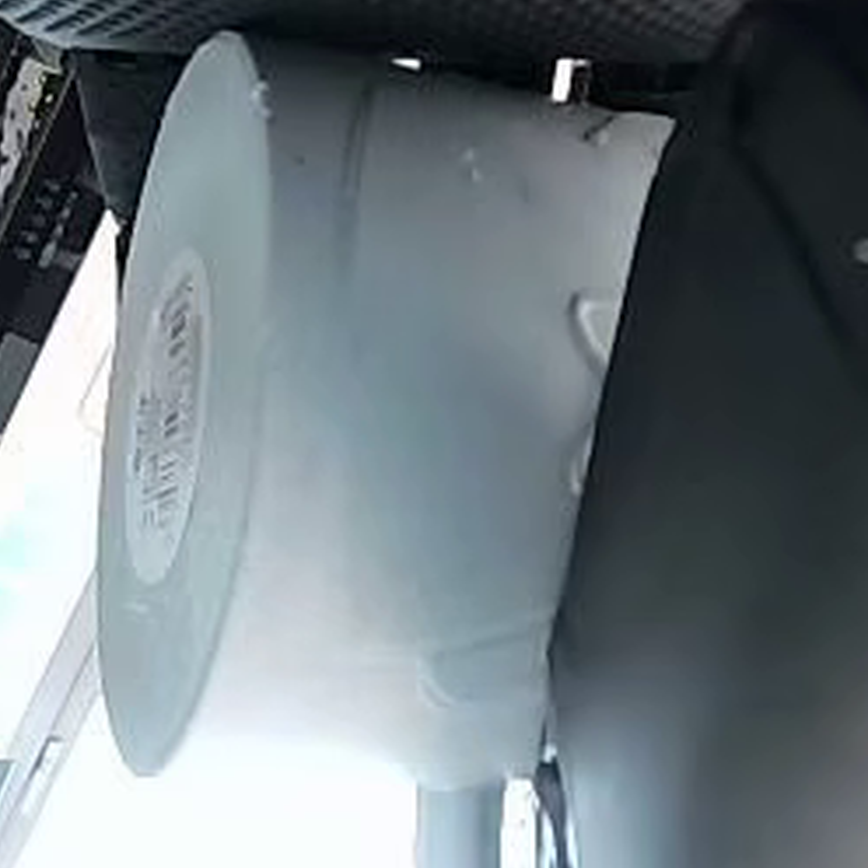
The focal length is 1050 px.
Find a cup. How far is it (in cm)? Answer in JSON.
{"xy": [327, 421], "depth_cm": 6.9}
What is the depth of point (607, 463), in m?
0.067
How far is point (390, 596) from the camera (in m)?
0.070
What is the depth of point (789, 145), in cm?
5.2
